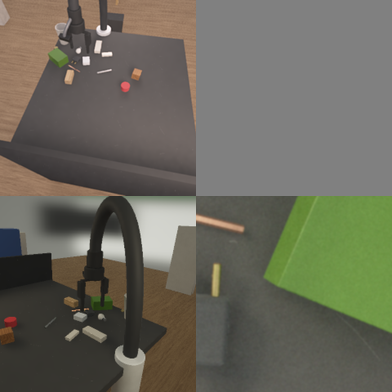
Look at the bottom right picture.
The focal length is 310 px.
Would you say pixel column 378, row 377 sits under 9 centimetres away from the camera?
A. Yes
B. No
B
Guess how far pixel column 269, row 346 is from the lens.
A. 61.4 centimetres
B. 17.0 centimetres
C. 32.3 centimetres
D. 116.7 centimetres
B
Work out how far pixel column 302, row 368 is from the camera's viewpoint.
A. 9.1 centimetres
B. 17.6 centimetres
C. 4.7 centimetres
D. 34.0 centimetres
B
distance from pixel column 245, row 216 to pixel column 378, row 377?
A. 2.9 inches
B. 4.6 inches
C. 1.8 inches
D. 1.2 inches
B
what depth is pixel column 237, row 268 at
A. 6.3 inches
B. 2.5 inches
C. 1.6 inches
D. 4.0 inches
A
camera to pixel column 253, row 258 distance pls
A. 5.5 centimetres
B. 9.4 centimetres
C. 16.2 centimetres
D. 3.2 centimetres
C
